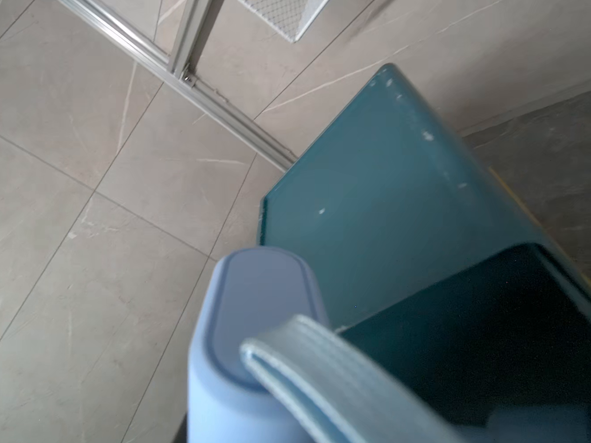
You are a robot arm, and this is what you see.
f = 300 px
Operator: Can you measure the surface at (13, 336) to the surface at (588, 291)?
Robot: 0.652 meters
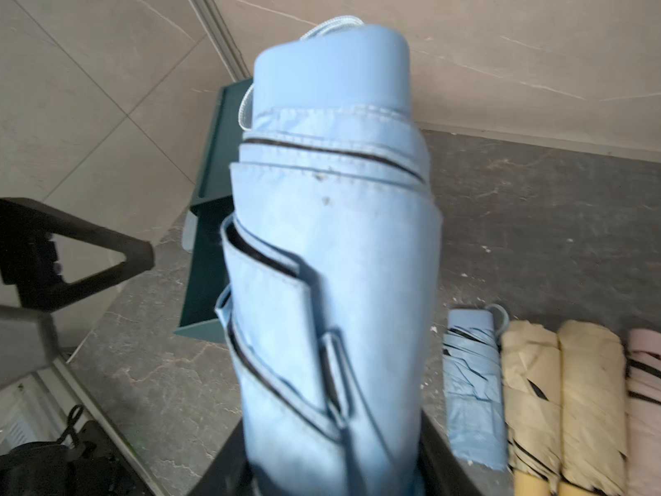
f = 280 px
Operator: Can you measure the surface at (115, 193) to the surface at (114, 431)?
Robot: 0.429 meters
